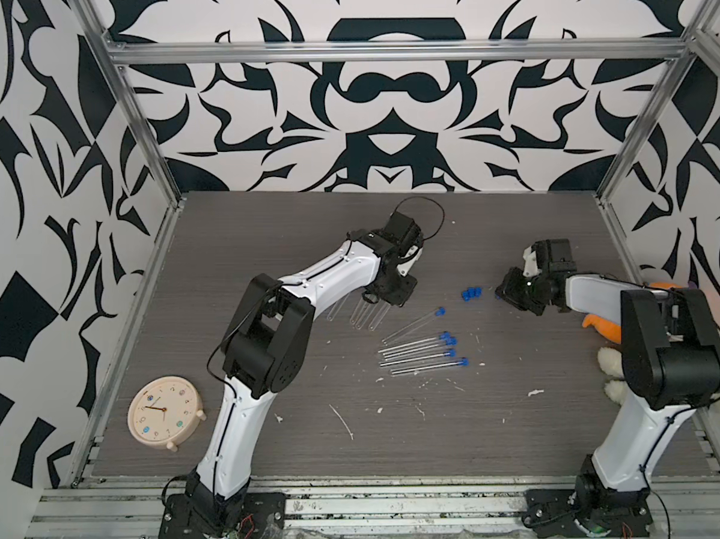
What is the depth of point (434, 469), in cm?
80.2
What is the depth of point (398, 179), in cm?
125.9
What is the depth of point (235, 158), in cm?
119.7
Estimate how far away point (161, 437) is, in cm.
80.8
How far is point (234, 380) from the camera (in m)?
0.584
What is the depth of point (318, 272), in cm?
62.4
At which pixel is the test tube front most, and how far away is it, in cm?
(463, 362), 92.3 cm
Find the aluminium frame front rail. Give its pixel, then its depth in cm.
(686, 511), 76.9 cm
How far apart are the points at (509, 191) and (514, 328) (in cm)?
45.7
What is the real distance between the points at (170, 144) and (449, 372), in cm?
87.7
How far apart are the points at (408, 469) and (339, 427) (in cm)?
14.4
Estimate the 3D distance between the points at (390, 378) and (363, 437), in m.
0.123
